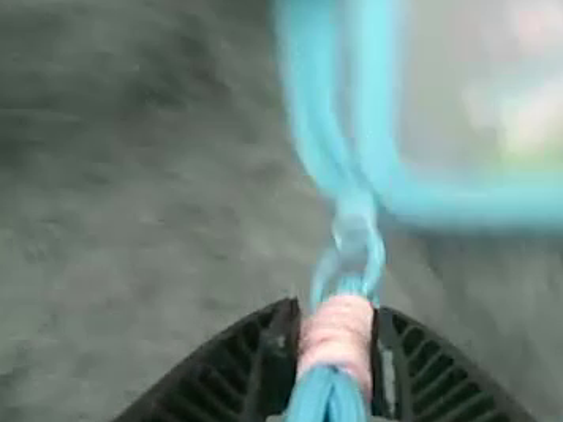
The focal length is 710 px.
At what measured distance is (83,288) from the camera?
24.2cm

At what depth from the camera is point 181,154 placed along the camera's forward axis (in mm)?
251

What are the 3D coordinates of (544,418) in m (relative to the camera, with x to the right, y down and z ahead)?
(0.098, 0.078, 0.258)

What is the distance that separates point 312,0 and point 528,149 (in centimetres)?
10.0

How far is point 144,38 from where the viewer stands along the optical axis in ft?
0.833

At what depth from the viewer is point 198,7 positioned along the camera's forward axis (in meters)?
0.258

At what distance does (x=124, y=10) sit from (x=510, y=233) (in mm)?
160

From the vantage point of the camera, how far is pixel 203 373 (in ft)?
0.371

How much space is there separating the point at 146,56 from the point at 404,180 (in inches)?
3.89

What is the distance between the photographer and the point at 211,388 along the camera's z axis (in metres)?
0.111

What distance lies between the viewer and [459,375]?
0.111 meters

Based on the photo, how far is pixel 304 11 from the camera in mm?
261

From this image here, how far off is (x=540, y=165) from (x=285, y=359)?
18.4cm

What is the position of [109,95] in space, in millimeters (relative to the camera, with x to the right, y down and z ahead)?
(-57, -39, 250)

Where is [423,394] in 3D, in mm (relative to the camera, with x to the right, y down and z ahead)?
(22, 28, 108)

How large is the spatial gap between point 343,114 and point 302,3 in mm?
46

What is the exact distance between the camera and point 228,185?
0.252 meters

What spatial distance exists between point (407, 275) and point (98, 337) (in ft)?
0.348
